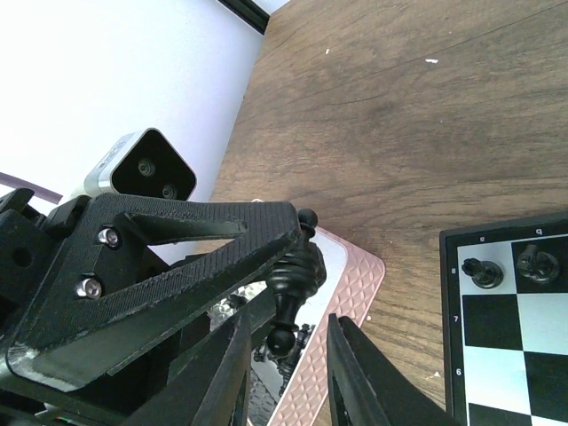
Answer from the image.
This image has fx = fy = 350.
Camera-to-surface at <497, 286> range, in centimeters? Format: JSON

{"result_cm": 20.9}

Is the surface at <158, 374> further away from the camera than the surface at <347, 66>? Format: JSON

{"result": false}

How much distance separates the camera from the surface at <145, 205>, in centimeters? Format: JSON

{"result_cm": 12.2}

Which object, the surface at <35, 71> or the surface at <446, 136>, has more distance to the camera? Format: JSON

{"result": "surface at <35, 71>"}

Work out how far the surface at <293, 238> is from the camera's viewpoint. [centimeters] Format: JSON

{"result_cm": 10.2}

In the actual world, the surface at <35, 71> is how far from the surface at <145, 205>, in centimeters? Format: JSON

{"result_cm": 54.0}

